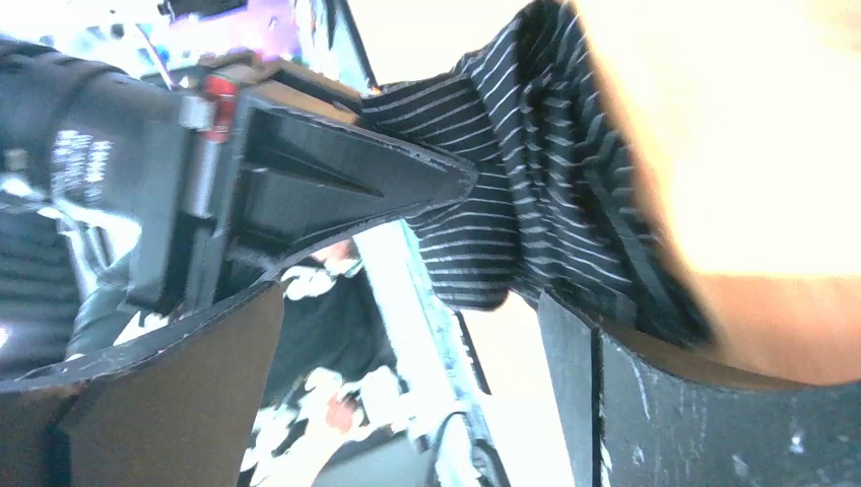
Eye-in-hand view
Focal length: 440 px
(1) What's the distance from the claw tips to the striped cloth seen at <548, 223>? Roughly is fine.
Solution: 52 mm
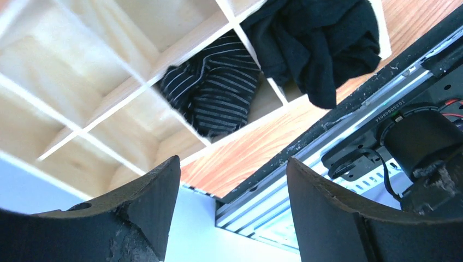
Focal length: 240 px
(2) What's the distance from the claw tips to the striped cloth seen at <209, 85>? Roughly is fine.
Solution: 59 mm
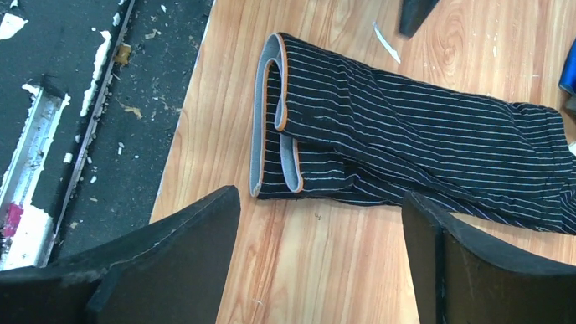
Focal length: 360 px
(3) What's the distance from the claw tips to the striped cloth seen at <367, 136>? Roughly is fine.
Solution: 57 mm
